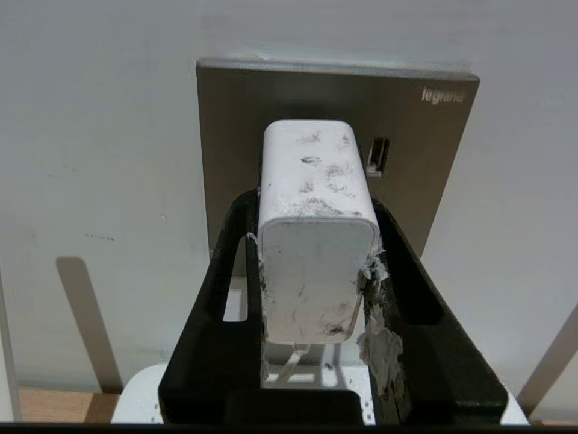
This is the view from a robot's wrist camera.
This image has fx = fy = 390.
lens-to-adapter near [313, 241] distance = 4 inches
lens-to-spot at [498, 88] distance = 5 inches
lens-to-wall socket near [418, 157] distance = 6 inches
